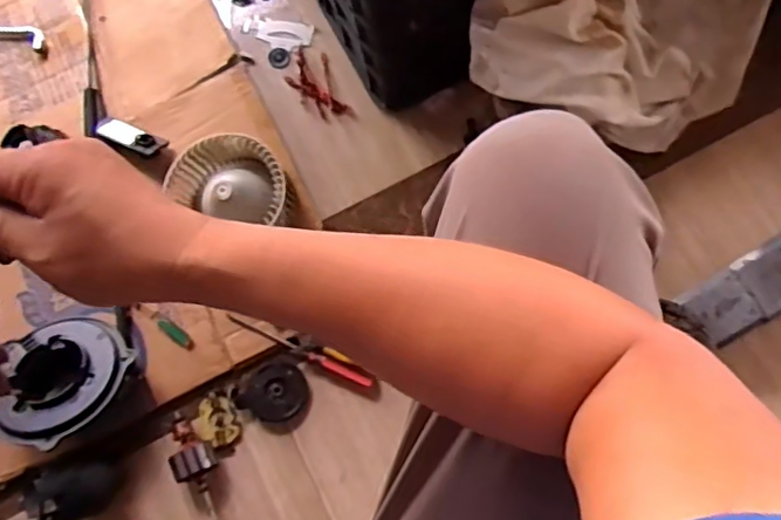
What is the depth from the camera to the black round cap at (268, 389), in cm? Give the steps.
Opposite edges: (234, 394), (311, 394)
Actual span across the view ~ 9.0 cm
Span in pixels = 311 - 234 = 77 px
Focal length ~ 670 px
Depth = focal length * actual span / span in pixels = 670 * 9.0 / 77 = 78.3 cm
